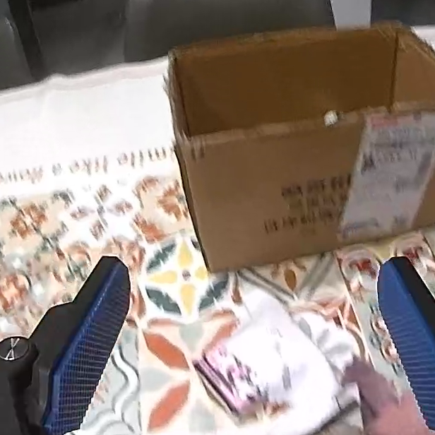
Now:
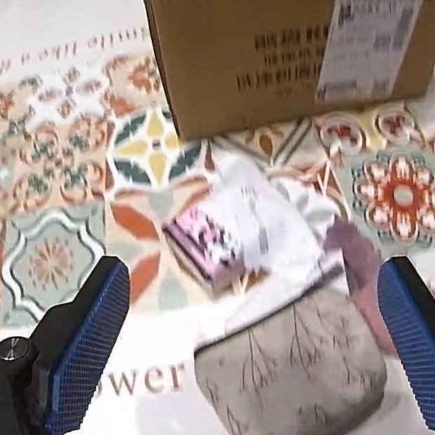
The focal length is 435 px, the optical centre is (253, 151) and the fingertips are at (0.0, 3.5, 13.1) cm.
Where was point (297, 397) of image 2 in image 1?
out of view
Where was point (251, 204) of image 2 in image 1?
[276, 345]
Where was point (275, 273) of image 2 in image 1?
[296, 406]
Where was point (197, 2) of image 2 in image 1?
[227, 161]
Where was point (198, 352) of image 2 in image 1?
out of view
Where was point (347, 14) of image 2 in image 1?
[370, 164]
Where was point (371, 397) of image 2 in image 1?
out of view
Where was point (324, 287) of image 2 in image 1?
[340, 421]
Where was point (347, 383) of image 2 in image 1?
out of view
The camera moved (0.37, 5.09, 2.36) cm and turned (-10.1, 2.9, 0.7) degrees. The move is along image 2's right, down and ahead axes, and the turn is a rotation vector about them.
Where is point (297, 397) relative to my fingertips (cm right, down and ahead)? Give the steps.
Same point in image 1: out of view, so can't triangulate
Depth ≈ 20.5 cm
Right of the camera ≈ 2.4 cm
Down from the camera ≈ 13.1 cm
From the fingertips = (right, down, depth) − fingertips = (2.4, 13.1, 20.5) − (0.0, 3.5, 13.1) = (2.4, 9.6, 7.4) cm
Between the fingers? no
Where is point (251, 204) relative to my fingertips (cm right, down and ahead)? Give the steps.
Same point in image 1: (276, 345)
Lens distortion: too large to triangulate
Depth ≈ 28.9 cm
Right of the camera = (x − centre x) × depth ÷ focal length = (251 − 253) × 28.9 ÷ 435 = -0.1 cm
Down from the camera = (y − centre y) × depth ÷ focal length = (204 − 151) × 28.9 ÷ 435 = 3.5 cm
From the fingertips = (right, down, depth) − fingertips = (-0.1, 3.5, 28.9) − (0.0, 3.5, 13.1) = (-0.1, 0.0, 15.8) cm
Between the fingers? no
